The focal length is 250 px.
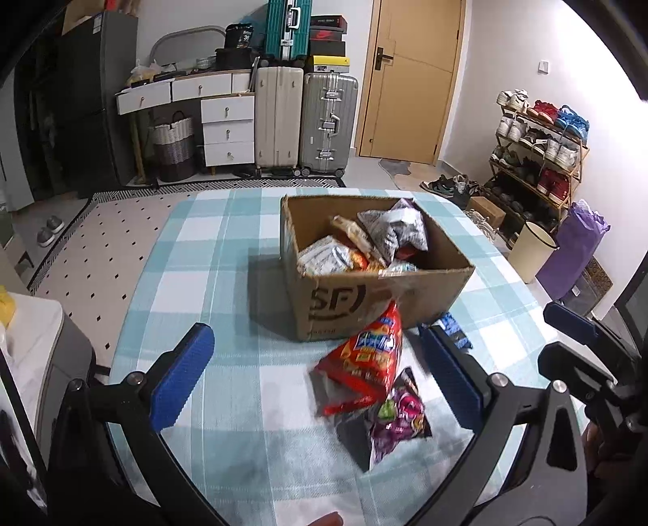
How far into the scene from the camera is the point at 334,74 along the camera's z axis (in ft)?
4.150

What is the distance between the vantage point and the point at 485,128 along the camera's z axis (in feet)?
5.168

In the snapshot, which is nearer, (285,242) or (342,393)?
(342,393)

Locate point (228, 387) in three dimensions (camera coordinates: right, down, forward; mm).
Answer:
(-92, 138, 219)

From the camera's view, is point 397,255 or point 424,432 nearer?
point 424,432

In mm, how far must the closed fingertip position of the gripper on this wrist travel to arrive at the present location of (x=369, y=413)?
130

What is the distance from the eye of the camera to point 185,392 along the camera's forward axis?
0.233 ft

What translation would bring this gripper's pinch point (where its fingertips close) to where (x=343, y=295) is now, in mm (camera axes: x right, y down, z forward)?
(24, 3, 93)

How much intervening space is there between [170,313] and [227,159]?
1.484 meters

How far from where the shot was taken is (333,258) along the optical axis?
0.892 ft

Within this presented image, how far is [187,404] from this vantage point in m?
0.195

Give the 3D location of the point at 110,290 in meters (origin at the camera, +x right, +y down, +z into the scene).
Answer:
(-0.865, 0.153, 0.768)

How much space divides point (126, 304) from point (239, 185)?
3.335 feet

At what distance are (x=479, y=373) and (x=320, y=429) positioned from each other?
0.188 m

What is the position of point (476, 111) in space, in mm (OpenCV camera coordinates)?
(1425, -1279, 1619)

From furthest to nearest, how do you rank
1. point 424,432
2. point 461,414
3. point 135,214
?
point 135,214 → point 424,432 → point 461,414

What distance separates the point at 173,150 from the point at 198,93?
0.423 metres

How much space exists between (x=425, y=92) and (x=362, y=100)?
63.6cm

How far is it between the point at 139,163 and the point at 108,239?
752 mm

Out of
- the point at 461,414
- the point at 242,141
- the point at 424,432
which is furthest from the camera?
the point at 242,141

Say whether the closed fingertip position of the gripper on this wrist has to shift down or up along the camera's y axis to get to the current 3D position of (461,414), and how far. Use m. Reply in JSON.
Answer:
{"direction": "down", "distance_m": 0.022}

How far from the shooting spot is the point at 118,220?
112.2 centimetres

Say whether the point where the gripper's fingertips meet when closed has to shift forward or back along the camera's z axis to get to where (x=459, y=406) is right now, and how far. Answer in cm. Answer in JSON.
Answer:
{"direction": "back", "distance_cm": 6.5}

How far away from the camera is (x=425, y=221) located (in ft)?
1.065

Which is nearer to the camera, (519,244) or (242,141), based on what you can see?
(519,244)

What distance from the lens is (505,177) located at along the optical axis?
1.361 m

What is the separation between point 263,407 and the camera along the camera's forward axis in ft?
0.680
